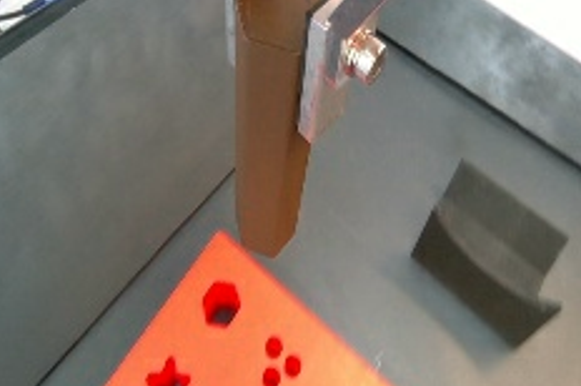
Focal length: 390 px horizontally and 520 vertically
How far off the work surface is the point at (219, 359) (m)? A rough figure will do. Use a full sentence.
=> Relative to the work surface, the height of the point at (219, 359) is 0.05 m.
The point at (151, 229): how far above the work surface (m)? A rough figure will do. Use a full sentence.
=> Measured up from the work surface, the point at (151, 229) is at 0.02 m.
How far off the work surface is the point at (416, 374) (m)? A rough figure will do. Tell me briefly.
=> The point at (416, 374) is 0.00 m above the work surface.
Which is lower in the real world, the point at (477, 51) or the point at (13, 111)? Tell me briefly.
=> The one that's lower is the point at (477, 51).
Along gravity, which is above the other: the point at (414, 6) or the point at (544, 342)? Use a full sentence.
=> Of the point at (414, 6) and the point at (544, 342), the point at (414, 6) is higher.
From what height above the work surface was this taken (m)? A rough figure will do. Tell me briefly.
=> The camera is 0.40 m above the work surface.
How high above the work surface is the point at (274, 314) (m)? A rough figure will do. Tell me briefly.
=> The point at (274, 314) is 0.05 m above the work surface.
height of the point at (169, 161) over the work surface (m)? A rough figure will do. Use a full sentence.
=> Relative to the work surface, the height of the point at (169, 161) is 0.05 m.
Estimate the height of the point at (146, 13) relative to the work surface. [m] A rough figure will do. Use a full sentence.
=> Relative to the work surface, the height of the point at (146, 13) is 0.14 m.
